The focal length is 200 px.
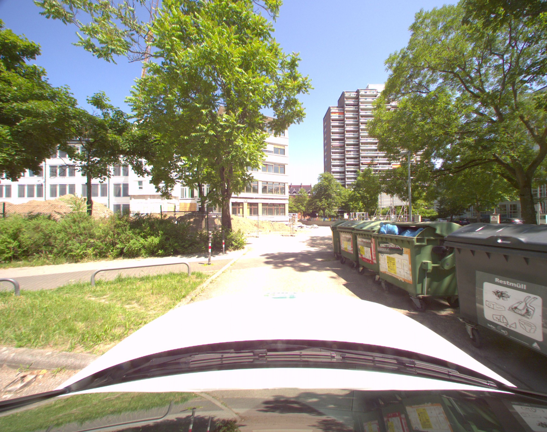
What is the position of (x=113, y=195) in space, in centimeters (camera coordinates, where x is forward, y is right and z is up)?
(4207, -3375, 387)

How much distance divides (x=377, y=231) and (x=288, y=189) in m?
38.5

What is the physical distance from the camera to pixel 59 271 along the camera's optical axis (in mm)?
5507

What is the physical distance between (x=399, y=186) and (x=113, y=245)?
16.6m

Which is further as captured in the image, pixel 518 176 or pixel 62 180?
pixel 62 180

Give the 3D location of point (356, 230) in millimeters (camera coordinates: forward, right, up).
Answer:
(5615, 2185, -420)

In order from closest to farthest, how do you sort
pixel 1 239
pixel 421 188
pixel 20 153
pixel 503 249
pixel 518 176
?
pixel 503 249 → pixel 1 239 → pixel 20 153 → pixel 518 176 → pixel 421 188

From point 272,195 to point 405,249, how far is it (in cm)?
3714

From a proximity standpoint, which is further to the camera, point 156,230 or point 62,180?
point 62,180

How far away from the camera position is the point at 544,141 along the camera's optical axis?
11.0 m

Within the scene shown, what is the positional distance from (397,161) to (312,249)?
10374mm

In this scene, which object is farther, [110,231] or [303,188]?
[303,188]

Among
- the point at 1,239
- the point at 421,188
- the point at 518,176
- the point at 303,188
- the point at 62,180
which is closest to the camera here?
the point at 1,239

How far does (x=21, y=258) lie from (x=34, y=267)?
6.08 ft

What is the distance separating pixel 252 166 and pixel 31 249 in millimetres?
8454

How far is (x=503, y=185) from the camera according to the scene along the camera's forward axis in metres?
16.8

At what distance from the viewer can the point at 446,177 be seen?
14701 mm

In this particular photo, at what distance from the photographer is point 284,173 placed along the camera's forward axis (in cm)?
4177

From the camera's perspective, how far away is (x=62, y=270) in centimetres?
562

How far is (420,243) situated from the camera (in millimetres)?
3315

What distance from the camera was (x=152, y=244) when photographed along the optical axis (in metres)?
8.39

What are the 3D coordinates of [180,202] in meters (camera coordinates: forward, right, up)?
(41.59, -19.68, 2.46)

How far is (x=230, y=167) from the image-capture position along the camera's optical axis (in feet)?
35.6
